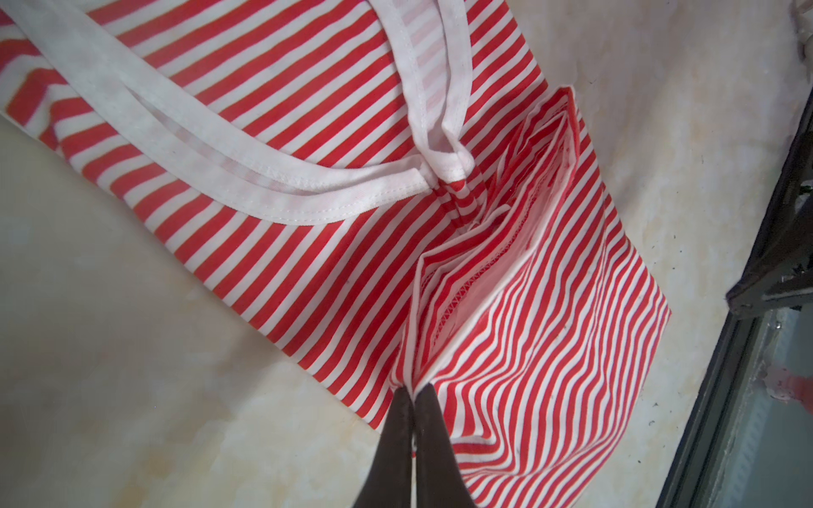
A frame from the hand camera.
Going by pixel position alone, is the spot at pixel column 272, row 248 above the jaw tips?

yes

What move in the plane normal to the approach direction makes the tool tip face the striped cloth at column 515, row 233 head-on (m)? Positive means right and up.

[0.05, 0.03]

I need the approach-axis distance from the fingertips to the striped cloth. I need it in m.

0.06

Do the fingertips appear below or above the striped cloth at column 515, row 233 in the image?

below

